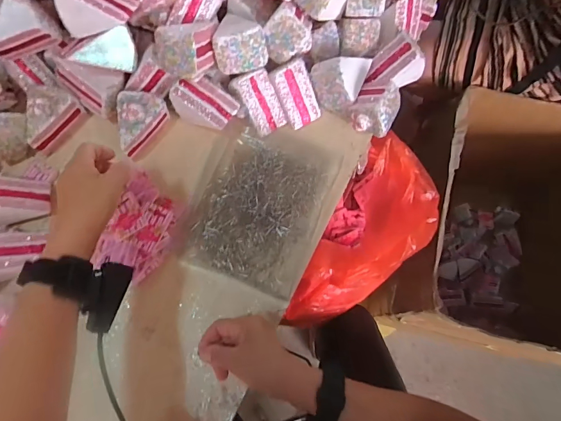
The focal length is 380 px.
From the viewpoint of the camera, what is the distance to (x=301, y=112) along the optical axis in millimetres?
568

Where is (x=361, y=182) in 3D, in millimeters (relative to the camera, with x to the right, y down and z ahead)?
(157, -55, 740)

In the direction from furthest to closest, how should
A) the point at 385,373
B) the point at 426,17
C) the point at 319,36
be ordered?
the point at 385,373 > the point at 426,17 > the point at 319,36

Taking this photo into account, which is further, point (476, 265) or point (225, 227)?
point (476, 265)

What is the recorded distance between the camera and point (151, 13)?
19.59 inches

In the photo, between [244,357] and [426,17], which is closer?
[244,357]

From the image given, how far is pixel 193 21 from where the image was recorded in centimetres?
51.4

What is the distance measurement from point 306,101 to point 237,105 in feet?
0.344

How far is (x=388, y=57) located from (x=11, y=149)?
1.877ft

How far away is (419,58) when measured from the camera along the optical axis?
0.561 m

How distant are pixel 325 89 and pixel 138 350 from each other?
1.458 feet

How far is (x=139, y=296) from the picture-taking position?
49.9cm

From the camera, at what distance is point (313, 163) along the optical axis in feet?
1.839

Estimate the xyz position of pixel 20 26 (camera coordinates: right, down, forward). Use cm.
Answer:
(-34.5, -24.4, 48.3)

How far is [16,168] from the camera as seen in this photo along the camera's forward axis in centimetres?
53.7

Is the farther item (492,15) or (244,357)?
(492,15)

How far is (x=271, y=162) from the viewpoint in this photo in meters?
0.548

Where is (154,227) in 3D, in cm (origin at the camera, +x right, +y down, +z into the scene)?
(-17.1, 2.3, 50.3)

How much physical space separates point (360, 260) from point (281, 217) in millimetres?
153

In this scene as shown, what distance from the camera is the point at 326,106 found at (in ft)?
1.876

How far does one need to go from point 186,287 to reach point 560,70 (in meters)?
1.023

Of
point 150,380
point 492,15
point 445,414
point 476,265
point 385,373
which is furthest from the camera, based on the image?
point 476,265

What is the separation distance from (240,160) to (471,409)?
2123 mm
